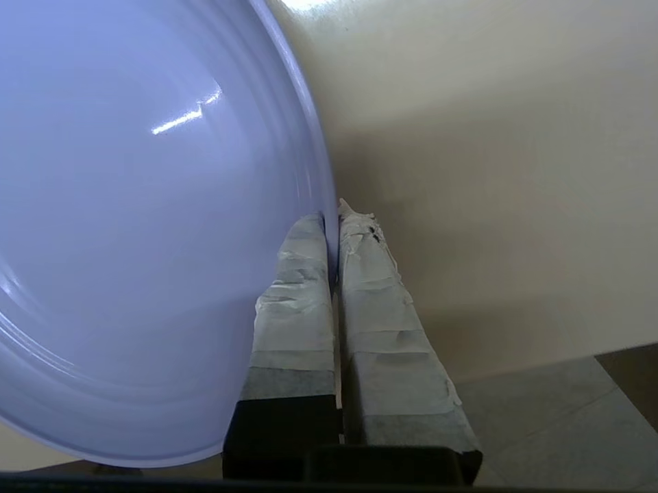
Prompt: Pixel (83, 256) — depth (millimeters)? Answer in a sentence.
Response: The depth is 175 millimeters.

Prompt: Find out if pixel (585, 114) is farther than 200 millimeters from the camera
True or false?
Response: False

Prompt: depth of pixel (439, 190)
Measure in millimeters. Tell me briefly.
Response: Estimated at 160 millimeters.

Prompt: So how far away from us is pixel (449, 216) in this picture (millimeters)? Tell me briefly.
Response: 163 millimeters or so.

